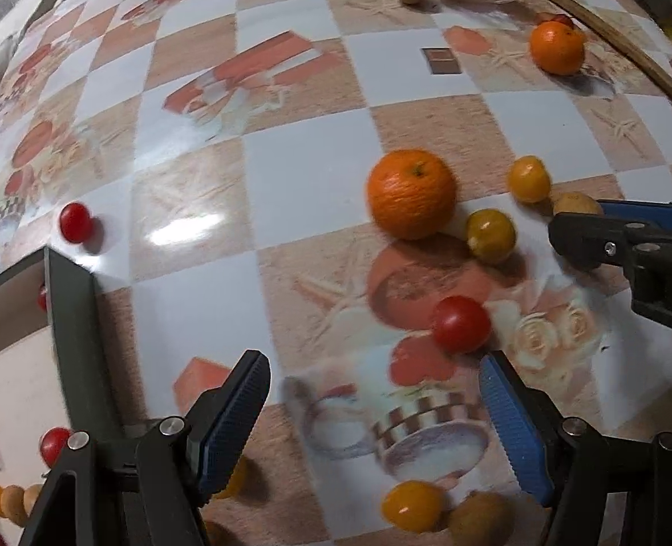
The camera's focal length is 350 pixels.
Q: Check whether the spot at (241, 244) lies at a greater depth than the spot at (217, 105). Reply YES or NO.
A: NO
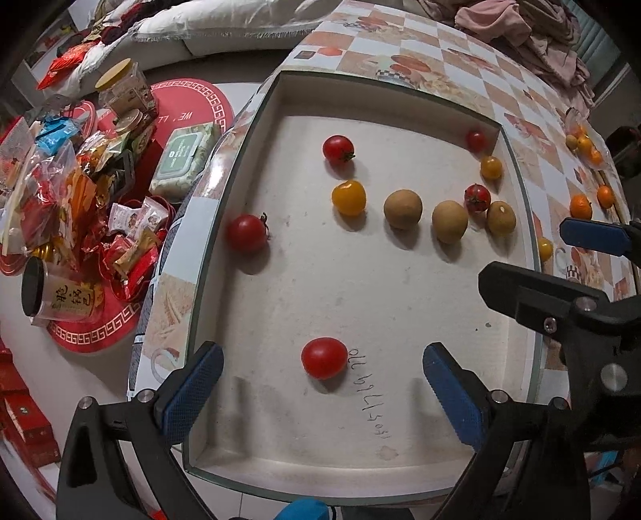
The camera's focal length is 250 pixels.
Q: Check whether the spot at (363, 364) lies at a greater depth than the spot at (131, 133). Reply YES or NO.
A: NO
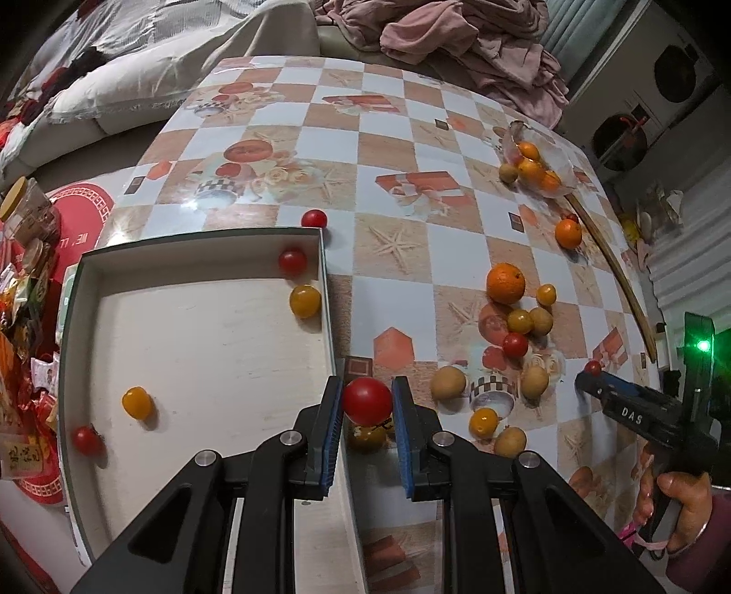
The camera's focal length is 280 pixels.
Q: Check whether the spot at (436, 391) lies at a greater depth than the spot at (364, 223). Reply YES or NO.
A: NO
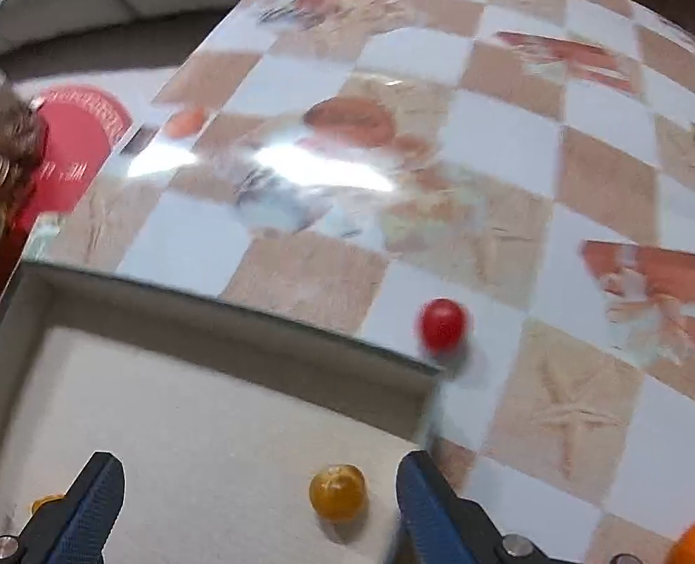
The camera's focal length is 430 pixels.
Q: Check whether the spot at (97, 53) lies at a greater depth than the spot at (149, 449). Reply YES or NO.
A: YES
